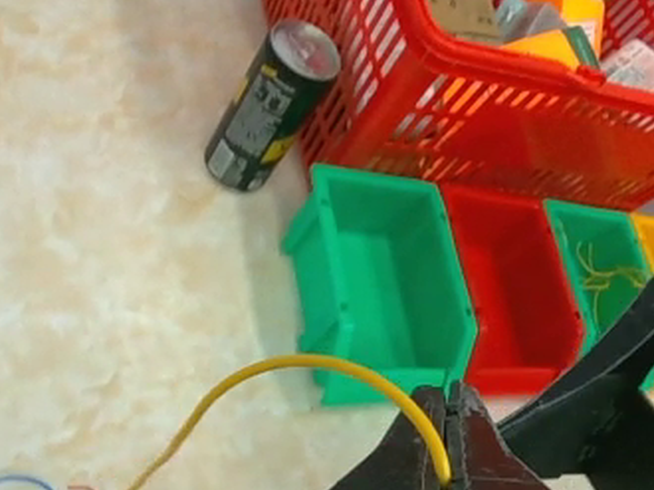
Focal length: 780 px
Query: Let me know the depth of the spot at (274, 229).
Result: 26.4 in
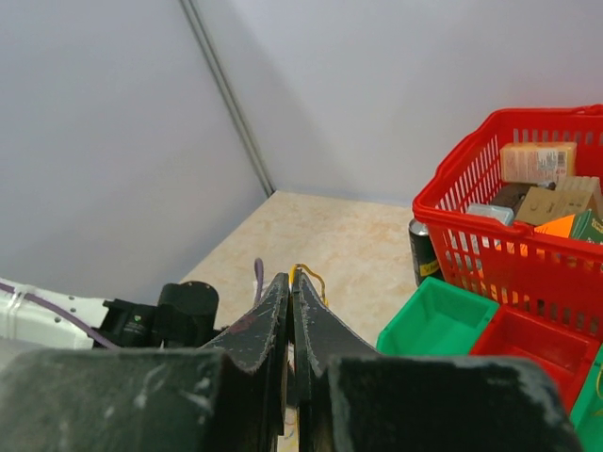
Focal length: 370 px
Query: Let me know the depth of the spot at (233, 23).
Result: 35.5 in
